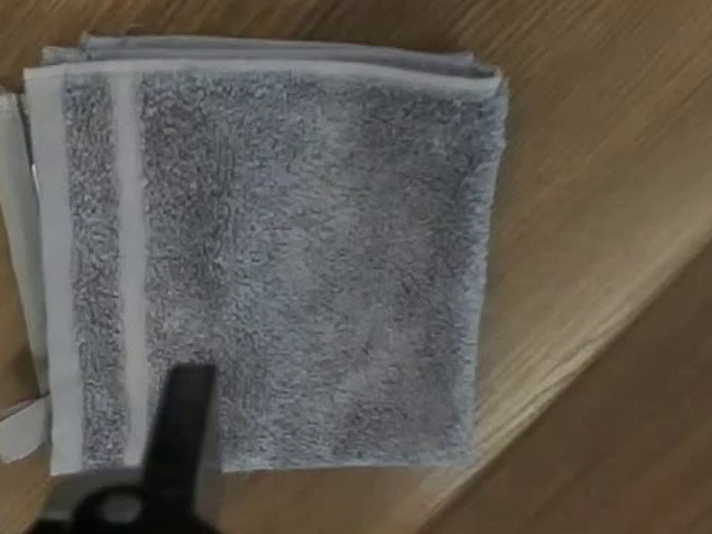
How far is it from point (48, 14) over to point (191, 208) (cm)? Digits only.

8.4

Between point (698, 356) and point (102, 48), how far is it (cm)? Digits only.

27.4

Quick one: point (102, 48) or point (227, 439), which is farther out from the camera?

point (227, 439)

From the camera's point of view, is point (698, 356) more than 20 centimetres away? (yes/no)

Yes

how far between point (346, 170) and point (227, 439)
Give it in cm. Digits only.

12.2

